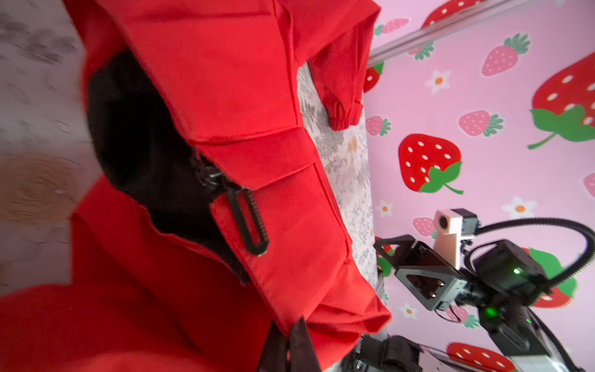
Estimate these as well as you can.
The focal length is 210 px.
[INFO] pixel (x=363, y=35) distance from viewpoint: 34.7 centimeters
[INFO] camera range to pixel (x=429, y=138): 63.4 centimeters
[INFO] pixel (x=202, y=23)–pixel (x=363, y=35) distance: 35.7 centimeters
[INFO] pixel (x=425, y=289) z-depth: 31.5 centimeters
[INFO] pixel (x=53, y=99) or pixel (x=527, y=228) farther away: Pixel (x=527, y=228)
